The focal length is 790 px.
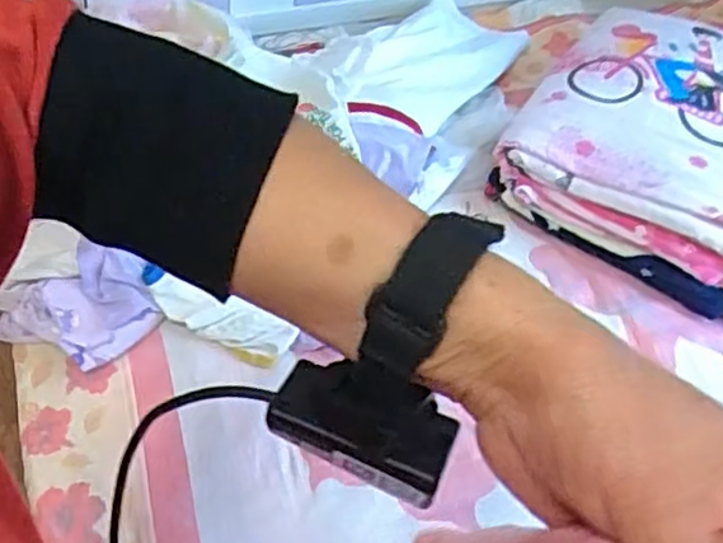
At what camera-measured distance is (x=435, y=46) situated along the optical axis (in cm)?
138.8

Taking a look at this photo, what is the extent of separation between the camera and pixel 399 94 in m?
1.311

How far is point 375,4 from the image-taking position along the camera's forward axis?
1536 mm

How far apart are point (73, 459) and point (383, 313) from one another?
78.7 cm

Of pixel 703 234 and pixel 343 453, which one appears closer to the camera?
pixel 343 453

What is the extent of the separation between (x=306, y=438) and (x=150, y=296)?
77.9 centimetres

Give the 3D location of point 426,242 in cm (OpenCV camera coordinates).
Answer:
(2.1, -1.0, 27.2)

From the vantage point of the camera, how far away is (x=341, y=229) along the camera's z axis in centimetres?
27.9

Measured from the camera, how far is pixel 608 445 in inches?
9.17

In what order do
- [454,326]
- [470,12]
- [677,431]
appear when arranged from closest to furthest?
1. [677,431]
2. [454,326]
3. [470,12]

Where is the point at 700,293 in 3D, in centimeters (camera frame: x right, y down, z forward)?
(47.3, 2.9, 118.3)

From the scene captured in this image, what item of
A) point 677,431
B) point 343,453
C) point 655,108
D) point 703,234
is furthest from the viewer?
point 655,108

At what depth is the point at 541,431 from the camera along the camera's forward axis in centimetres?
24.8

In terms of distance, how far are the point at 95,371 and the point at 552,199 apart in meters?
0.712

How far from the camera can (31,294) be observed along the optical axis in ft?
3.334

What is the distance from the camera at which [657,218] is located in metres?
1.179

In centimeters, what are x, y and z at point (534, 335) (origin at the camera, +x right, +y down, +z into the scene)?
(5.3, 2.0, 25.6)

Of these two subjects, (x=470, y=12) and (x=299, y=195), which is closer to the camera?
(x=299, y=195)

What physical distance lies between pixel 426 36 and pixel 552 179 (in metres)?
0.365

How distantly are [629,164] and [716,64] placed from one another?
0.301 metres

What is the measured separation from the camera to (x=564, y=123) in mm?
1264

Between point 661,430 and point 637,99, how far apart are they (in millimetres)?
1164
